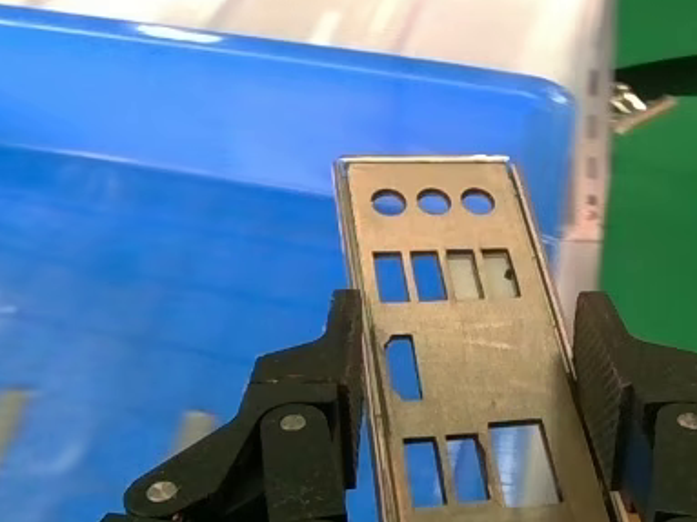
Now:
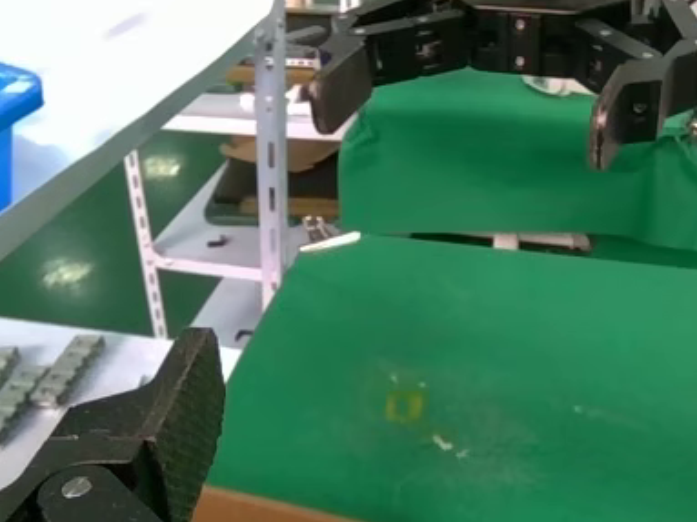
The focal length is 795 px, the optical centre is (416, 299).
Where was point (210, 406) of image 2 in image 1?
on the gripper
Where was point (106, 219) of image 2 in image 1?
hidden
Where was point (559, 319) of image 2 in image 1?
out of view
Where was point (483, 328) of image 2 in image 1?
out of view
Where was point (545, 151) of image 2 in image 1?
out of view
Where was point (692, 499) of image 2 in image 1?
out of view
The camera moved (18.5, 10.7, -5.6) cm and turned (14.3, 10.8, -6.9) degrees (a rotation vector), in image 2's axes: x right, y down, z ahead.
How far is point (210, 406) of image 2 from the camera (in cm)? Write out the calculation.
In image 1: it moves with the camera, so can't triangulate
Depth ≈ 14.1 cm
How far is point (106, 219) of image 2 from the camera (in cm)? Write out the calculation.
In image 1: hidden, so can't triangulate
Depth ≈ 256.5 cm
